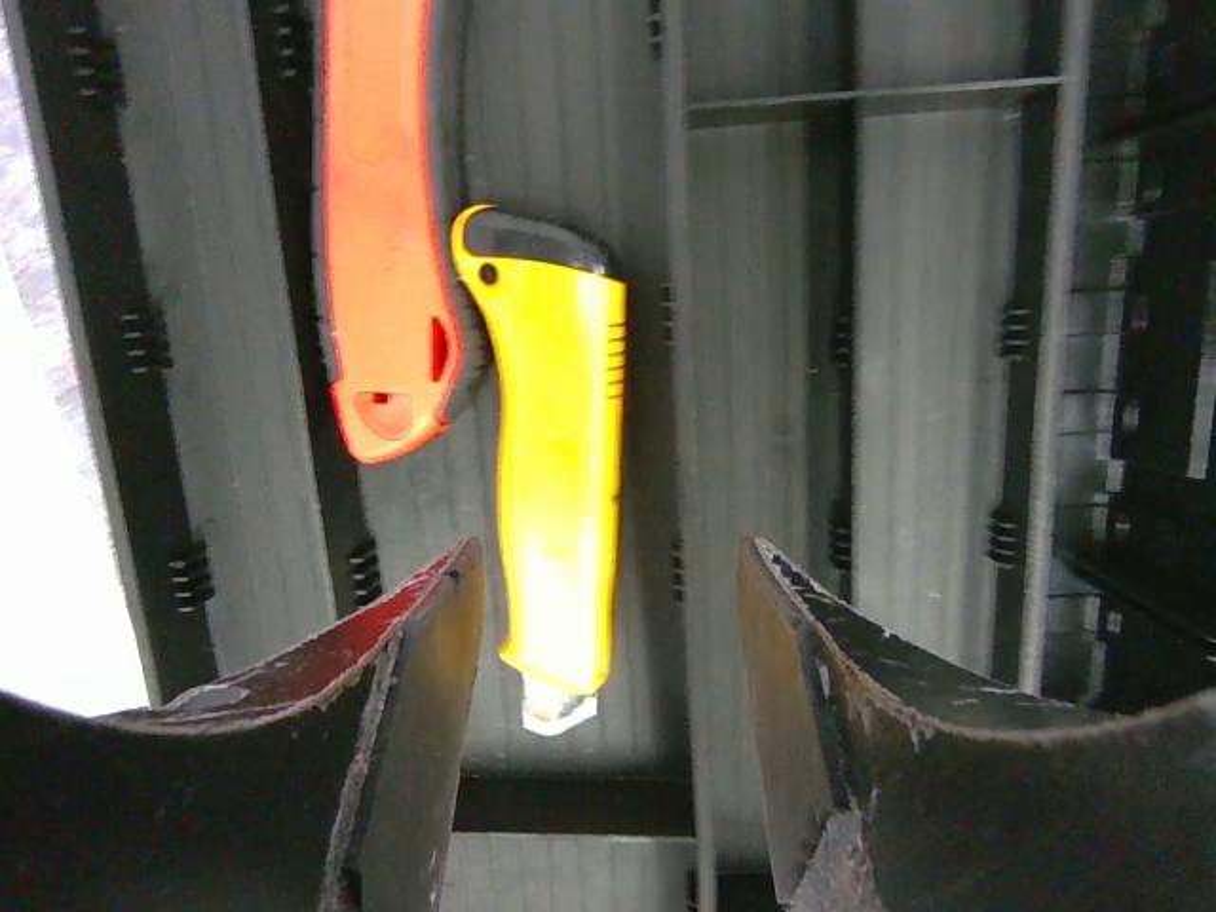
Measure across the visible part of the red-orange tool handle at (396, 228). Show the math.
Physical span ~ 2.8 cm
Edges: (321, 234), (438, 225)
Apparent span = sqrt((438 - 321)**2 + (234 - 225)**2) = 117 px
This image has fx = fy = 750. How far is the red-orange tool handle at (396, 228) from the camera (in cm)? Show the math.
Distance = focal length * physical span / apparent span = 750 * 2.8 / 117 = 17.9 cm
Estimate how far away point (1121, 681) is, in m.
0.384
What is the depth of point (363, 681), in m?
0.080
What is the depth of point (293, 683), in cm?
7.9
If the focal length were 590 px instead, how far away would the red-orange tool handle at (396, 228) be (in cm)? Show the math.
Distance = focal length * physical span / apparent span = 590 * 2.8 / 117 = 14.1 cm
